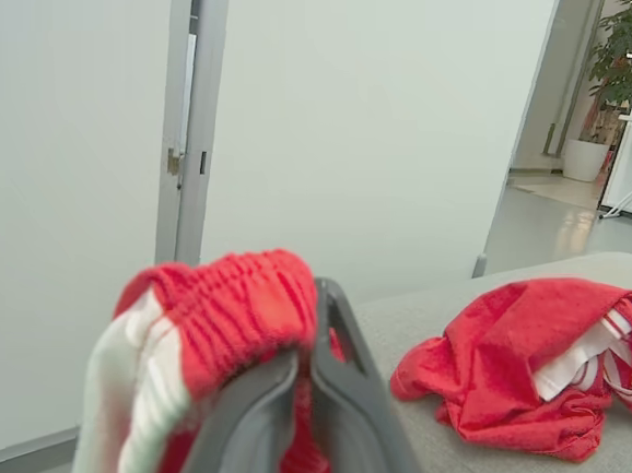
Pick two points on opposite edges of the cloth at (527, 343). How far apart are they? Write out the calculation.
Actual span ≈ 15.7 cm
Edge pixels: (527, 281), (527, 450)
Span in pixels = 450 − 281 = 169 px
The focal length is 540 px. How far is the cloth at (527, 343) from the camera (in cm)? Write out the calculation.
Depth = focal length × actual span / span in pixels = 540 × 15.7 / 169 = 50.2 cm
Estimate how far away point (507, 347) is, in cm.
48.5
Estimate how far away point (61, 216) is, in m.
0.678
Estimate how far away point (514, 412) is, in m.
0.476
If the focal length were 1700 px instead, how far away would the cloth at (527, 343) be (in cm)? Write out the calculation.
Depth = focal length × actual span / span in pixels = 1700 × 15.7 / 169 = 157.9 cm
